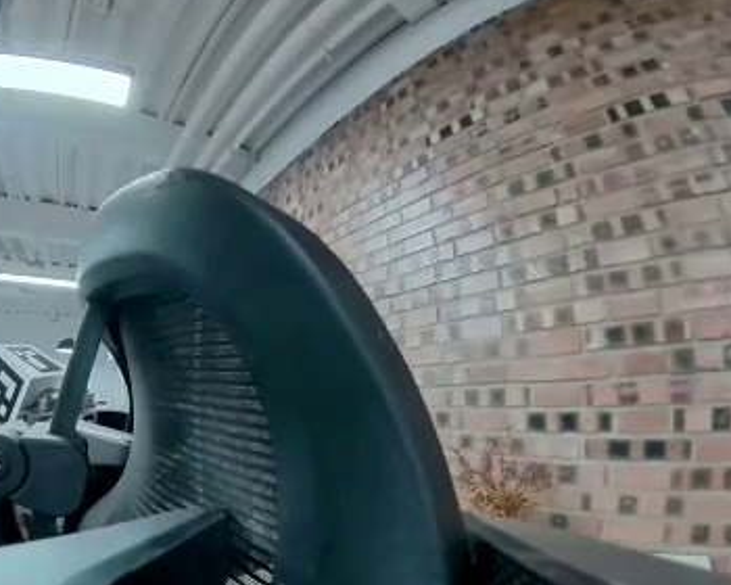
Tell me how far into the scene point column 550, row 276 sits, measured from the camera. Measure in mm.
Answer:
726 mm
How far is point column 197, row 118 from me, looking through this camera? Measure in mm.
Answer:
1520 mm
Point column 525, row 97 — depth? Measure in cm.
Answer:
85.4 cm
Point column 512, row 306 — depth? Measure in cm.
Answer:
77.6 cm
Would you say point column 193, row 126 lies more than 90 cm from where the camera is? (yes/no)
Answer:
yes
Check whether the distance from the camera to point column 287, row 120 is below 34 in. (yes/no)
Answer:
no
